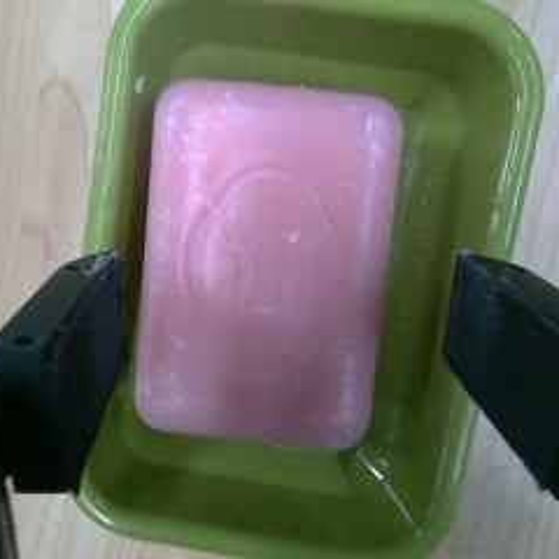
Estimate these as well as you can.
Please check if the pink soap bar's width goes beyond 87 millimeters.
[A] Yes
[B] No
[B]
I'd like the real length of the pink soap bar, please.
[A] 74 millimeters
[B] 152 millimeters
[A]
